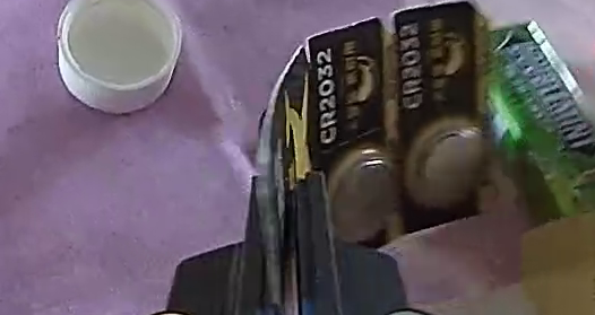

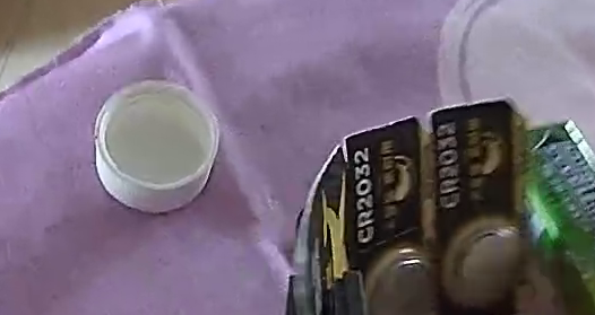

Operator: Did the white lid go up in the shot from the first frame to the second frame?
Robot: no
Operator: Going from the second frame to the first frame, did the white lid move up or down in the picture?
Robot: up
